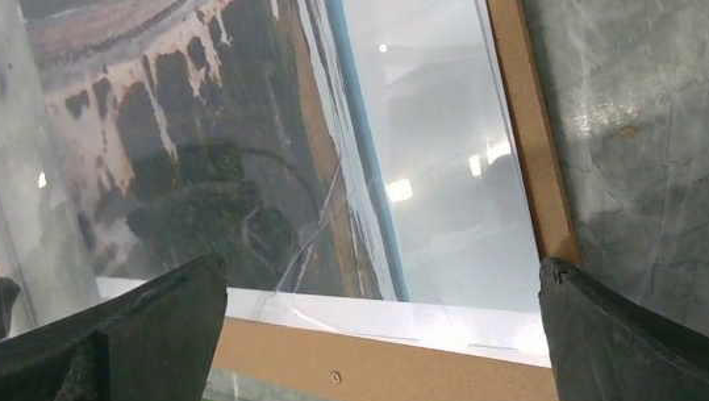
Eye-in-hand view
In this picture, how far from the camera is point [566, 130] (metres)? Number only.
0.139

Give the depth of point [525, 155] relative to the camera. In metres, please. Number only.
0.147

Tell me the distance from the viewpoint to point [462, 8]. In metres, please. Number only.
0.151

Depth of point [634, 25] from the viewer (metres)? Number only.
0.120

Which is at a greater distance from the camera, point [70, 253] or point [574, 175]?
point [70, 253]

What's the range from the camera to point [357, 126] (metres)? Number only.
0.195

